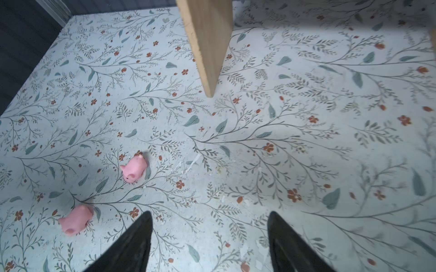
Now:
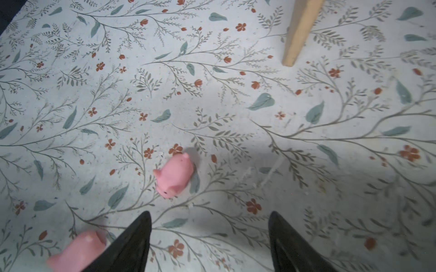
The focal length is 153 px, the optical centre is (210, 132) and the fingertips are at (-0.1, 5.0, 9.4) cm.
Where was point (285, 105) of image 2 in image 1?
[205, 122]
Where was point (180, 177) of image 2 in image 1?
[136, 169]
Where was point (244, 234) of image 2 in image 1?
[173, 200]
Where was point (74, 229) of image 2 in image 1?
[74, 207]
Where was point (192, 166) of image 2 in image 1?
[145, 163]
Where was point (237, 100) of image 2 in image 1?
[177, 120]
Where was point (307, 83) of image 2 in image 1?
[219, 108]
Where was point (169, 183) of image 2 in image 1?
[129, 172]
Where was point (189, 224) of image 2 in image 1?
[142, 197]
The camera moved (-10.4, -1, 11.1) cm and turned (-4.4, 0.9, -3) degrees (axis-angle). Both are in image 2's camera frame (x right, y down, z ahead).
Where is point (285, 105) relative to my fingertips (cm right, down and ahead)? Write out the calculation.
In image 1: (205, 122)
Lens distortion: small
Without the rotation = (205, 122) rotated by (4.4, -0.9, 3) degrees = (203, 110)
Shift in x = 203 - 285 = -82 px
Pixels from centre = 203 - 210 = -7 px
Depth = (focal length * move right - pixels from centre * move ahead) / shift = (153 * (-10.4) - (-7) * 11.1) / (-82) = (-1591.2 - (-77.7)) / (-82) = -1513.5 / (-82) = 18.5 cm
Right of the camera: about 9.1 cm
Down from the camera: about -3.0 cm
From the fingertips = (right, down, depth) - fingertips = (9.1, -3.0, 18.5) - (-0.1, 5.0, 9.4) = (9.2, -8.0, 9.1) cm
Would the fingertips close on that exact spot? no
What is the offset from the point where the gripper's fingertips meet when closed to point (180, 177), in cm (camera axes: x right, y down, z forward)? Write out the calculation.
In image 1: (136, 169)
Lens distortion: small
Without the rotation = (136, 169) rotated by (4.4, -0.9, 3) degrees = (133, 153)
Shift in x = 133 - 180 = -47 px
Pixels from centre = 133 - 210 = -77 px
Depth = (focal length * move right - pixels from centre * move ahead) / shift = (153 * (-10.4) - (-77) * 11.1) / (-47) = (-1591.2 - (-854.7)) / (-47) = -736.5 / (-47) = 15.7 cm
Right of the camera: about -3.0 cm
Down from the camera: about 4.3 cm
From the fingertips = (right, down, depth) - fingertips = (-3.0, 4.3, 15.7) - (-0.1, 5.0, 9.4) = (-2.9, -0.7, 6.3) cm
Would the fingertips close on that exact spot? no
